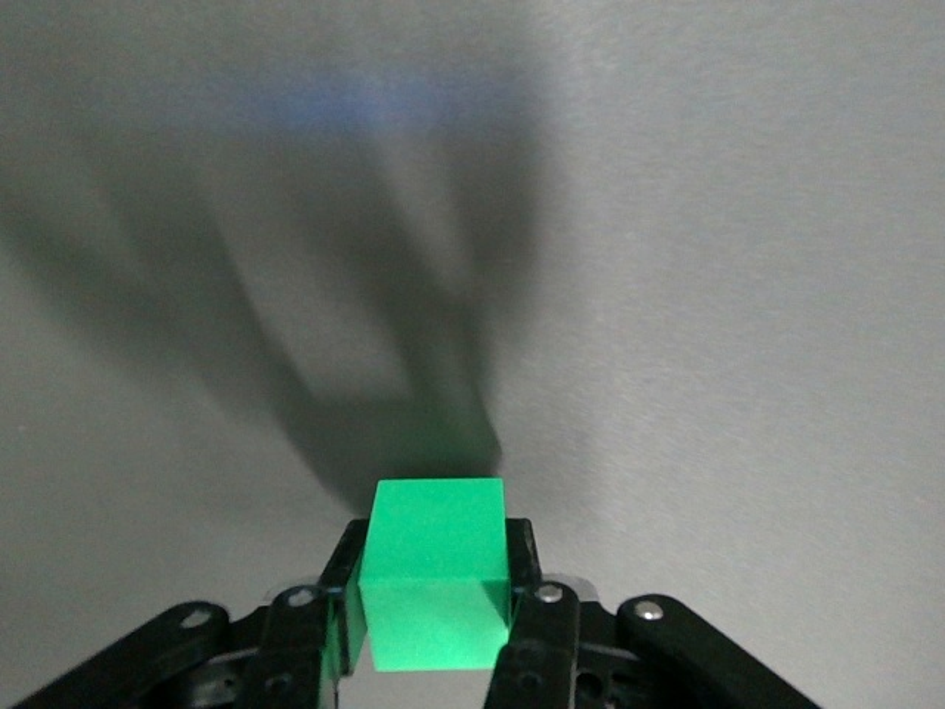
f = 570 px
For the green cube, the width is 4 centimetres.
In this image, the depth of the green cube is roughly 13 centimetres.
